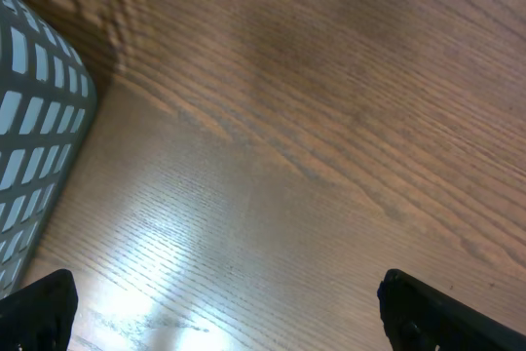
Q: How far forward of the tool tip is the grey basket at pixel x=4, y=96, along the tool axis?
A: 84 millimeters
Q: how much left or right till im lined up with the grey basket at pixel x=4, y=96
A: Left by 108 millimeters
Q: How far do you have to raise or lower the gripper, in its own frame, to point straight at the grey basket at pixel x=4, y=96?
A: Up by 40 millimeters
